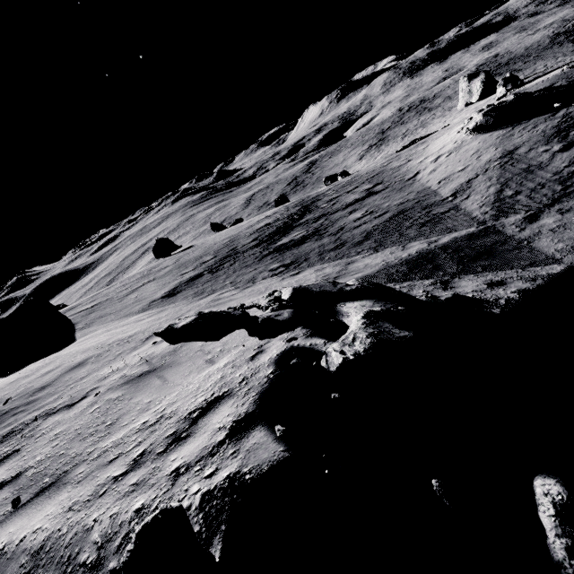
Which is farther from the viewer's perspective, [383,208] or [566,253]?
[383,208]

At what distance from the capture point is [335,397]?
2441mm

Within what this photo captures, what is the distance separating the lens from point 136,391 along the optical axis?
550 cm

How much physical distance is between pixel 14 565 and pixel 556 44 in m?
98.5

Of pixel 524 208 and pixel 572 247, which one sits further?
pixel 524 208

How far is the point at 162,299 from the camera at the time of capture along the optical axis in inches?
581

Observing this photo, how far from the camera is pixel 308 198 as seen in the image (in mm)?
24938

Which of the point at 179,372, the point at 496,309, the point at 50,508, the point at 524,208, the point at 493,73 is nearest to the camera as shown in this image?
the point at 50,508

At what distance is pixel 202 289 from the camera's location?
552 inches

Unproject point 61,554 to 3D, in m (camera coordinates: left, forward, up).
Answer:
(1.89, 2.41, -2.25)

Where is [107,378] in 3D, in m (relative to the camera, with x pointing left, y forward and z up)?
(4.22, 6.74, -2.14)

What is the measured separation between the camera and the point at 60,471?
3943mm

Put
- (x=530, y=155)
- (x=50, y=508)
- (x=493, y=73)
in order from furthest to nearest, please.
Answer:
(x=493, y=73), (x=530, y=155), (x=50, y=508)

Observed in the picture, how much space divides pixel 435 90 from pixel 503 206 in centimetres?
9148

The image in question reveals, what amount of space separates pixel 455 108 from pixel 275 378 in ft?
221

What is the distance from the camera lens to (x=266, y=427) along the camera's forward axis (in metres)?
2.71

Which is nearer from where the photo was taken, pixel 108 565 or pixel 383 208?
pixel 108 565

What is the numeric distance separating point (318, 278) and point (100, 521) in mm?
8159

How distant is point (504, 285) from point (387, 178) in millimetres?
15553

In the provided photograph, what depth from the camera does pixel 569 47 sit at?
5384cm

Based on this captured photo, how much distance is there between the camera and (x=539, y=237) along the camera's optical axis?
8.84m

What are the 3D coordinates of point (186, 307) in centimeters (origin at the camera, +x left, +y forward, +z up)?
(398, 1141, -80)

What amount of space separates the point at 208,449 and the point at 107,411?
347 cm
